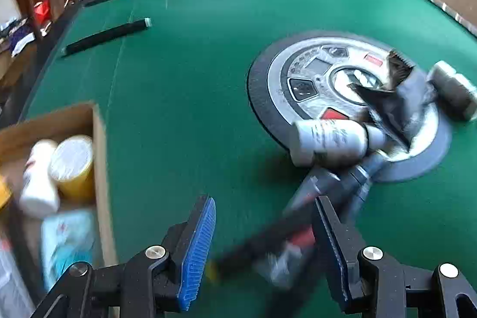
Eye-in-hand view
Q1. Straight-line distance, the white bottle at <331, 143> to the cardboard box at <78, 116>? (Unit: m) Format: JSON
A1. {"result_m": 0.212}

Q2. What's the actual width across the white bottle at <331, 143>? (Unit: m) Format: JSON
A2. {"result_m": 0.035}

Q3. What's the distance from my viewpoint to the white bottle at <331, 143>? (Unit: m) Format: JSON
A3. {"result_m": 0.184}

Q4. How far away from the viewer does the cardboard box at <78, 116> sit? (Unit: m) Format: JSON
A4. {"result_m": 0.196}

